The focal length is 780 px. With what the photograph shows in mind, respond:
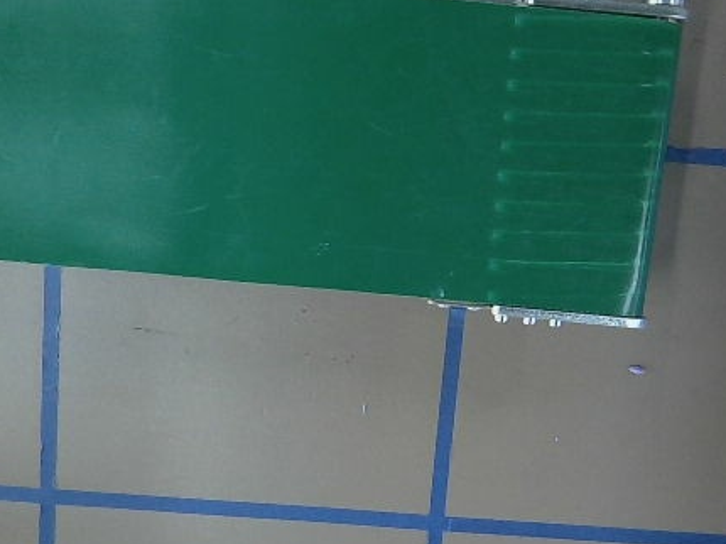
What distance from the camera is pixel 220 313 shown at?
18.68 inches

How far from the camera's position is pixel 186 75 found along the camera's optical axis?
1.283ft

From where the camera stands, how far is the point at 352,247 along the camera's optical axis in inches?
15.59

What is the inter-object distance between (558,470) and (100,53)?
355 mm

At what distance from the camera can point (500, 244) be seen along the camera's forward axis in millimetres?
396

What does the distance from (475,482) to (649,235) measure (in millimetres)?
191

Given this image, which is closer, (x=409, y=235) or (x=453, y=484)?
(x=409, y=235)

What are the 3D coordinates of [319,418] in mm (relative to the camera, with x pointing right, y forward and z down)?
(-27, 482, 91)

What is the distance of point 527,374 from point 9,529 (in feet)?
1.117

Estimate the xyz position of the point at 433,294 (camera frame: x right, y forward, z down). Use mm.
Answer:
(36, 397, 12)

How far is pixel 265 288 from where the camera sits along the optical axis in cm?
47.3

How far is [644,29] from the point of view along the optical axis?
1.264 ft

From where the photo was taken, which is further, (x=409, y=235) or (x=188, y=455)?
(x=188, y=455)

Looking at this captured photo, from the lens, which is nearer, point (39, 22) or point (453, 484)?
point (39, 22)

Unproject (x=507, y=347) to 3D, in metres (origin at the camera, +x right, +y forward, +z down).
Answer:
(0.088, 0.475, 0.046)

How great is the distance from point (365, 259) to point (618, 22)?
0.560ft

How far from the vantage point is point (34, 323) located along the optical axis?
0.476 metres

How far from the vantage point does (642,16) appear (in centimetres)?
38.5

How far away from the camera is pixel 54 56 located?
1.283 ft

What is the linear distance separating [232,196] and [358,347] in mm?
133

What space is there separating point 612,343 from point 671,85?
0.529ft
